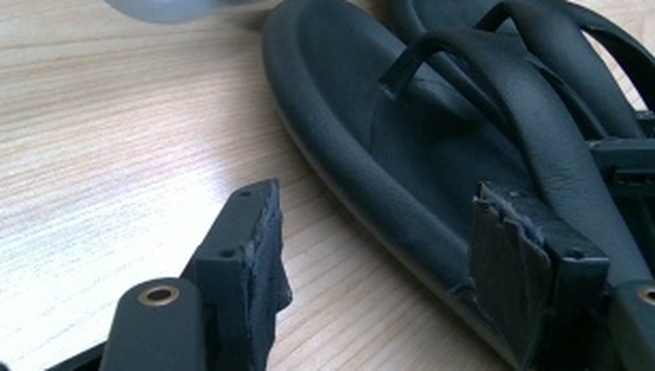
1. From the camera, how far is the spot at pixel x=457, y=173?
0.210 meters
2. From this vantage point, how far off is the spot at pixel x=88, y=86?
0.172 meters
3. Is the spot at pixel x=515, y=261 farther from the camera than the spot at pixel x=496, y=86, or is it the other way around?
The spot at pixel x=496, y=86
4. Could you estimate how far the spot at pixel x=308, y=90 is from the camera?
0.177 meters
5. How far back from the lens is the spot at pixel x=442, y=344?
0.182 meters
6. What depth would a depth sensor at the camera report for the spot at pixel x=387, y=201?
0.163 meters
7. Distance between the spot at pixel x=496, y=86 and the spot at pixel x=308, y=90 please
0.068 meters
